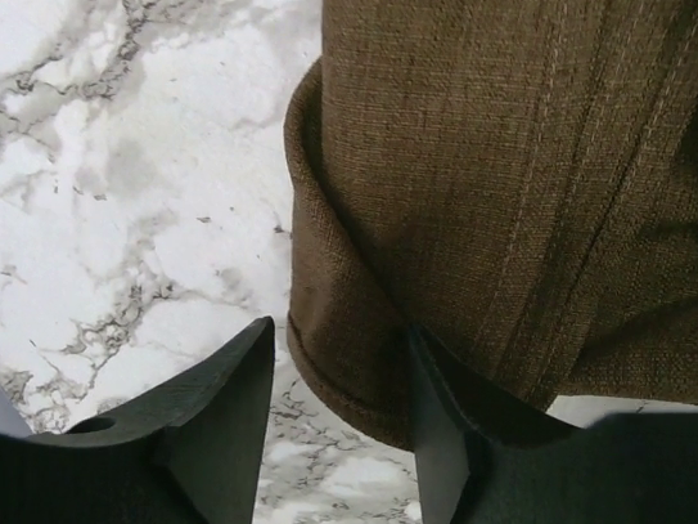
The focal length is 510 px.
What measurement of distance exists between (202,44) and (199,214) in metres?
0.062

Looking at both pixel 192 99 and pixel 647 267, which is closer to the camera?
pixel 647 267

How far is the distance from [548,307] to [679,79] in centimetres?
6.3

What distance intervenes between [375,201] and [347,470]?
133 millimetres

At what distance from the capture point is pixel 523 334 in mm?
142

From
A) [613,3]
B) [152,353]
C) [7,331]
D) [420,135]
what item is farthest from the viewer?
[7,331]

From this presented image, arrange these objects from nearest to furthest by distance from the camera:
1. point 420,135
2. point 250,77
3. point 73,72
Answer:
point 420,135, point 250,77, point 73,72

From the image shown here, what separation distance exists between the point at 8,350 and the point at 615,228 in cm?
32.0

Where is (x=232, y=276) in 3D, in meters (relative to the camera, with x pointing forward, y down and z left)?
(0.204, 0.006, 0.047)

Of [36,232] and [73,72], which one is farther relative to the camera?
[36,232]

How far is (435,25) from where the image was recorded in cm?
12.1

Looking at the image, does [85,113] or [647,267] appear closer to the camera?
[647,267]

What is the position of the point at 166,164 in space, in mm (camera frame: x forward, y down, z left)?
(196, -38, 70)

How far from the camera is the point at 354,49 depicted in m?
0.129

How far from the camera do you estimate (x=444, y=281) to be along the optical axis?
5.73 inches

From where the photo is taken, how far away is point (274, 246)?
0.622ft

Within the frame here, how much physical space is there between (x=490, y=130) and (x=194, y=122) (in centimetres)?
10.9

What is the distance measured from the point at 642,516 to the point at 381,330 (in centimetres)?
11.6

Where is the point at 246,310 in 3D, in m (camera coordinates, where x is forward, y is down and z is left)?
(0.207, 0.020, 0.042)

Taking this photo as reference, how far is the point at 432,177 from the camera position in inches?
5.31

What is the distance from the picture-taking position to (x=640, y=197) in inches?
4.80

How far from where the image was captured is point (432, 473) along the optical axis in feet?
0.335

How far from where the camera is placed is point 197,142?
18.6 cm
